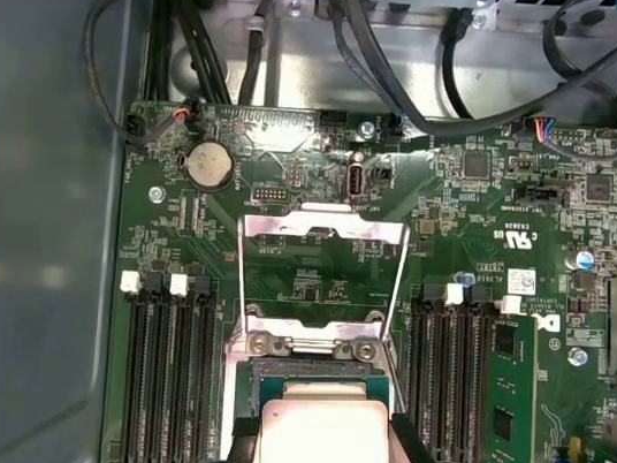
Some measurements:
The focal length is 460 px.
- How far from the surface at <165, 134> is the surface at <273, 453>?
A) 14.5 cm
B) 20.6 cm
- A)
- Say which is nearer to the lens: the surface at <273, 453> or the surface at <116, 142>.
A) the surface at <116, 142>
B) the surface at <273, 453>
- B)
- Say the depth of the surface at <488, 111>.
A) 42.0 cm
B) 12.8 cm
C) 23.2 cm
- C)
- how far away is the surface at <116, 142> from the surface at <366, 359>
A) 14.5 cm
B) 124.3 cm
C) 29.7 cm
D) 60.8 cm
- A)
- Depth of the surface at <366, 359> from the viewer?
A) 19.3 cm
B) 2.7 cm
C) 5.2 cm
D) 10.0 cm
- A)
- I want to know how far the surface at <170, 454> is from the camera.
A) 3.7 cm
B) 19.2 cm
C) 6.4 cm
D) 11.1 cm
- B)
